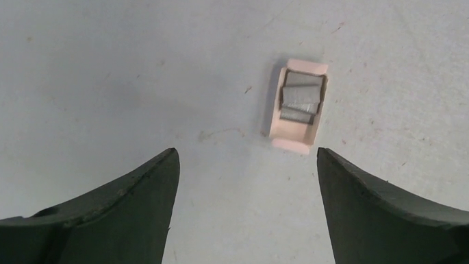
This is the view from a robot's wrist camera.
[request] In which lateral direction, left or right, does the small beige tray at (292, 135) sit relative to the gripper?
[reply] Right
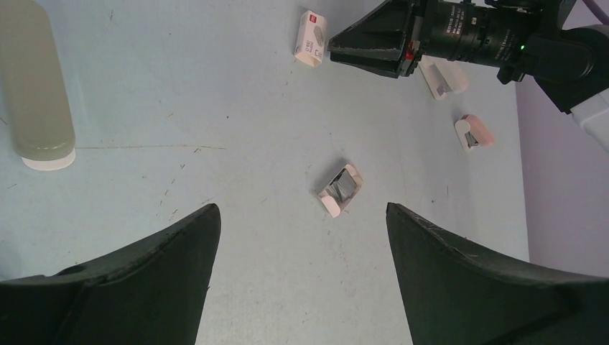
[request] In which lateral direction, left or right, does the white box at (314, 24) sit relative to the gripper?
[reply] Right
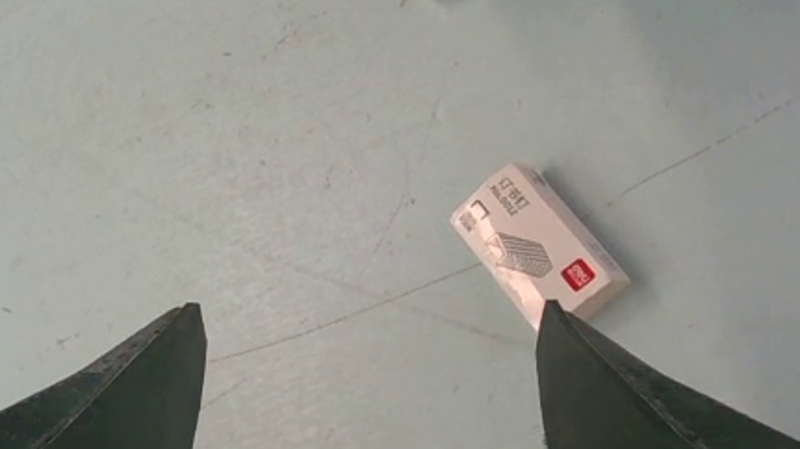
[request] In which lateral direction, left or right, does the small white box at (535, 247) sit relative to the gripper?
[reply] Right
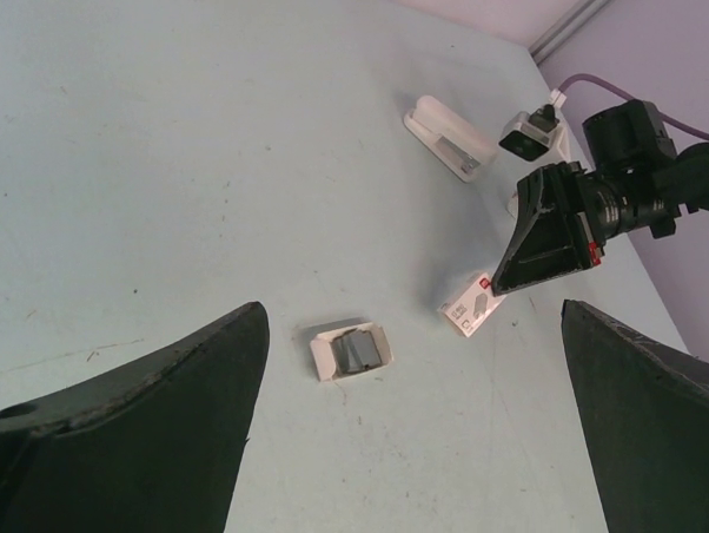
[request] In which lateral direction, left or right, does the small box at (474, 302) sit relative to the gripper?
[reply] Right
